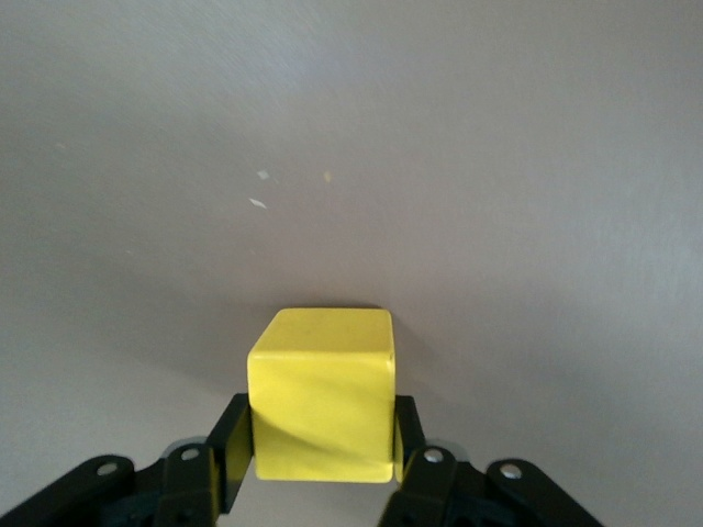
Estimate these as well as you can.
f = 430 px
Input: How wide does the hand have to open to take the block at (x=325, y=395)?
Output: About 4.9 cm.
